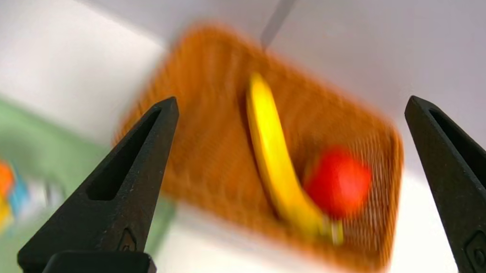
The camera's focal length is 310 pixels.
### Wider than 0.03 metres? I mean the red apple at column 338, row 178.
yes

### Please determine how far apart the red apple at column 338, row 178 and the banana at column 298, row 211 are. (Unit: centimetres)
5.4

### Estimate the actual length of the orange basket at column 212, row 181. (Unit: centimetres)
28.3

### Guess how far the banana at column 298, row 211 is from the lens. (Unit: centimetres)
32.1

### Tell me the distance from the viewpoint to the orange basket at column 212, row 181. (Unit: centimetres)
35.1

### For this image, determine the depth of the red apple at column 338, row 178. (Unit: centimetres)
32.1

